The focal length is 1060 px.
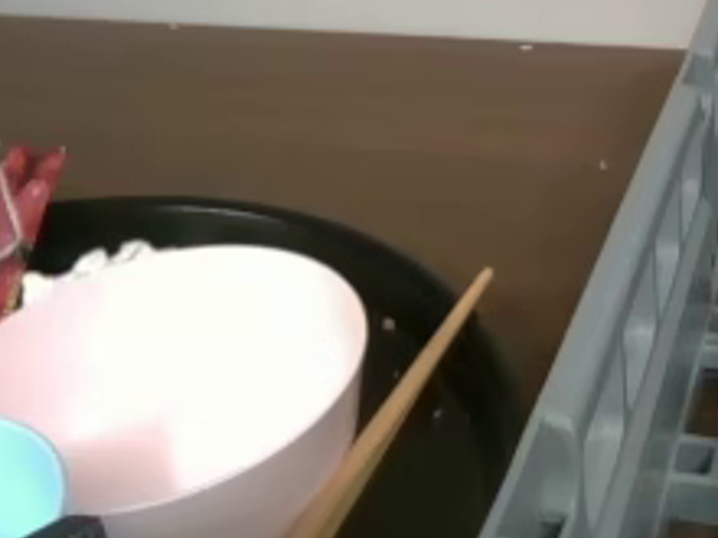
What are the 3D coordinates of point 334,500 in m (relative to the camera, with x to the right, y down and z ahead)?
(-0.005, 0.065, 0.317)

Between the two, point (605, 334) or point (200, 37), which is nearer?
point (605, 334)

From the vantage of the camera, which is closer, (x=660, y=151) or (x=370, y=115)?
(x=660, y=151)

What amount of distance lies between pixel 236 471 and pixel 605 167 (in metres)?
0.27

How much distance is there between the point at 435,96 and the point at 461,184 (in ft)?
0.34

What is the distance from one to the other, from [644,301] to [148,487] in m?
0.17

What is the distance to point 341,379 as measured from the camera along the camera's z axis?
0.31m

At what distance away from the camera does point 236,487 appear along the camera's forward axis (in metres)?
0.29

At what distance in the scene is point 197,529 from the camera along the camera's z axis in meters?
0.29

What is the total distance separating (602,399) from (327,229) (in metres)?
0.23

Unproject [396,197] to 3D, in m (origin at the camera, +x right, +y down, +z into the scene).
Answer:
(0.019, -0.033, 0.500)

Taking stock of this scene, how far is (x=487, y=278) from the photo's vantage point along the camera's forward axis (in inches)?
15.45

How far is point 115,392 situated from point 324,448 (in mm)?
94

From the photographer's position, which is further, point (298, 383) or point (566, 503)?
point (298, 383)

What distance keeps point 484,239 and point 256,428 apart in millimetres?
141

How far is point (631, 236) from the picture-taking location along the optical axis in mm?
257

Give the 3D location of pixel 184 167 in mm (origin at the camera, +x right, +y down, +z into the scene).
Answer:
(-82, -51, 554)

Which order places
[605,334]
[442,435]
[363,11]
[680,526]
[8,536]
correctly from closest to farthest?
1. [605,334]
2. [8,536]
3. [680,526]
4. [442,435]
5. [363,11]

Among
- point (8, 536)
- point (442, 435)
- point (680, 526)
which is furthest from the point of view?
point (442, 435)

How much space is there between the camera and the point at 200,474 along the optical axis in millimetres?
358

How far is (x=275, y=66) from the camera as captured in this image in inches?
25.66

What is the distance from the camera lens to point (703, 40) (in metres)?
0.35

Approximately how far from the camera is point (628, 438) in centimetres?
24.4
